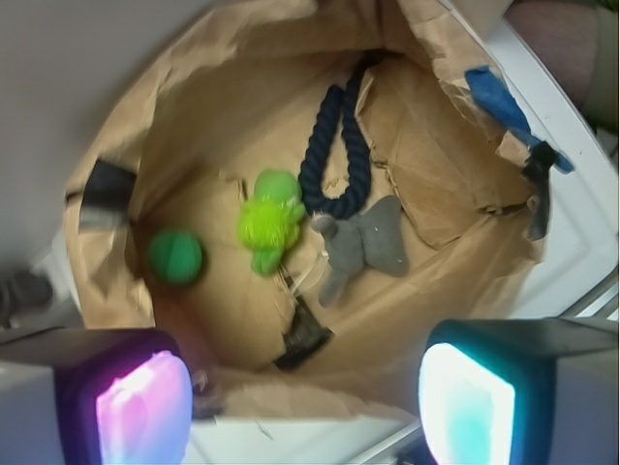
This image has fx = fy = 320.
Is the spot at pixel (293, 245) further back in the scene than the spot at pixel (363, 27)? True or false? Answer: True.
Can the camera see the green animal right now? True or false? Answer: True.
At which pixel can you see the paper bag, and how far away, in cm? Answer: (195, 115), 24.6 cm
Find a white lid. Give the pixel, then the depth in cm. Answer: No white lid visible.
